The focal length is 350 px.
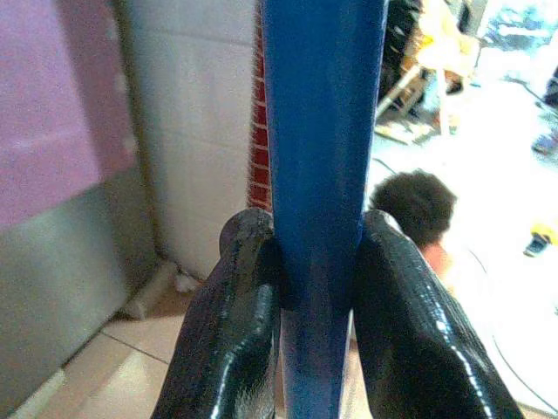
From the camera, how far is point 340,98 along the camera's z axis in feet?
0.202

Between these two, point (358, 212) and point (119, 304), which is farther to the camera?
point (119, 304)

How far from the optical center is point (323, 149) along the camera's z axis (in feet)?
0.213

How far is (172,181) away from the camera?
36.65 inches

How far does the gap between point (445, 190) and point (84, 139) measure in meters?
0.715

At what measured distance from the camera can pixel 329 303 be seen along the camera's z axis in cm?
8.4

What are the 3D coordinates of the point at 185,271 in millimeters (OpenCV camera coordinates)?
(-287, 195, 1081)

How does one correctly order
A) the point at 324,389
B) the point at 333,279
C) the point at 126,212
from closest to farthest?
the point at 333,279 → the point at 324,389 → the point at 126,212

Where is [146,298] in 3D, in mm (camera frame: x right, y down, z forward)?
(-355, 244, 940)

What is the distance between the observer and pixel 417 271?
0.067 metres

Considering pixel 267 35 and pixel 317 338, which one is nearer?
pixel 267 35

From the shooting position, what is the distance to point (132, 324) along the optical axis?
0.927 meters

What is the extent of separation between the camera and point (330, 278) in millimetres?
79

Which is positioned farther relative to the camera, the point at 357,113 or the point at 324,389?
the point at 324,389

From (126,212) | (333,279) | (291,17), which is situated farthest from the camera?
(126,212)

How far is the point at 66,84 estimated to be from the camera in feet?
1.937

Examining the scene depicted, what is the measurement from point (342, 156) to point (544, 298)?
1357mm

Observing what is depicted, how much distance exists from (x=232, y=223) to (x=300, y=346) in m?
0.038

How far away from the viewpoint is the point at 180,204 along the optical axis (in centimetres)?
95.7

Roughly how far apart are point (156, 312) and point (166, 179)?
0.364m

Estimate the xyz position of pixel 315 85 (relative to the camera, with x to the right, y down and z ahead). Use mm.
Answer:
(6, -21, 61)

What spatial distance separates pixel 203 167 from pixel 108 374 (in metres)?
0.540
